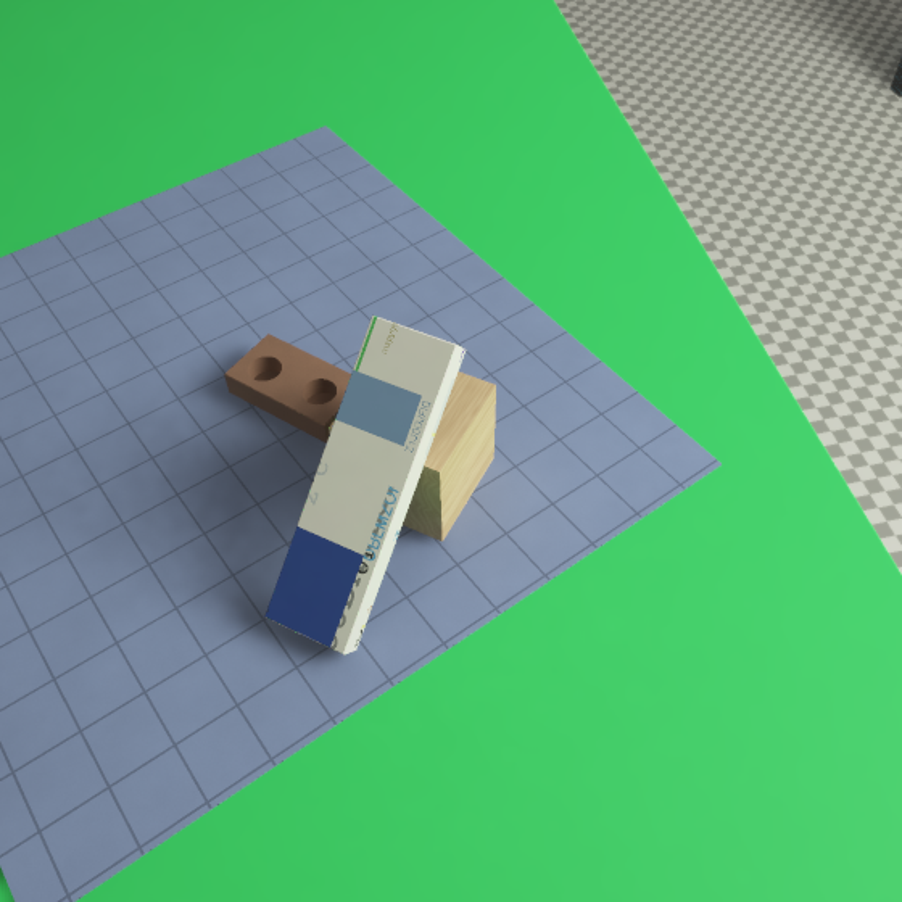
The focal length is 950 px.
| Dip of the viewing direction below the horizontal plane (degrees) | 51° |
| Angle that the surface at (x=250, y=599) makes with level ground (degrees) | 0° |
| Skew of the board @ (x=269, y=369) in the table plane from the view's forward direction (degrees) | 56° |
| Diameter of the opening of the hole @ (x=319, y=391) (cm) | 2 centimetres |
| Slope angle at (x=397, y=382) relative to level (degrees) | 39° |
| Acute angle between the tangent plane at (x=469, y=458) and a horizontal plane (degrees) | 90° |
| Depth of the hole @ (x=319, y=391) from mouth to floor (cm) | 1 centimetre |
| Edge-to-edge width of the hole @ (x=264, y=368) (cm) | 2 centimetres |
